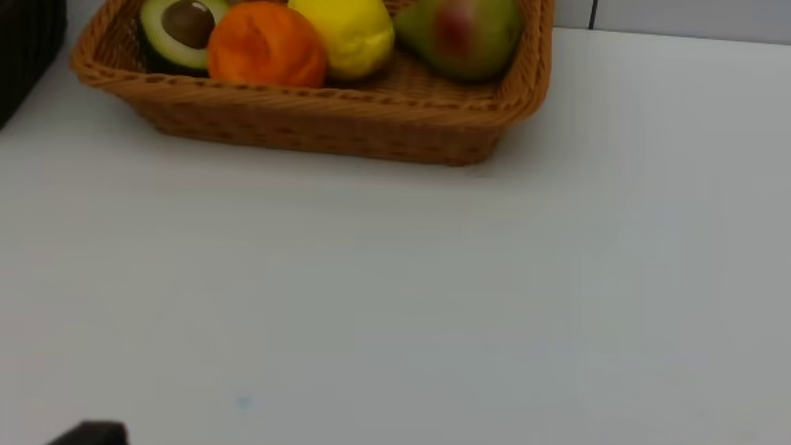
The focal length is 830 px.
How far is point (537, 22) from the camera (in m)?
0.54
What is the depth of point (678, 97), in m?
0.59
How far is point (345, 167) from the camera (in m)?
0.53
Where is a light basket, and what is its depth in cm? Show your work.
Position in the image: (320, 119)
Edges: (87, 26), (550, 64)
Size in the image = √((550 − 87)² + (64 − 26)²) = 465 px
True size ≈ 28.6 cm
Distance = focal length × true size ÷ size in the image = 830 × 28.6 ÷ 465 = 51.0 cm
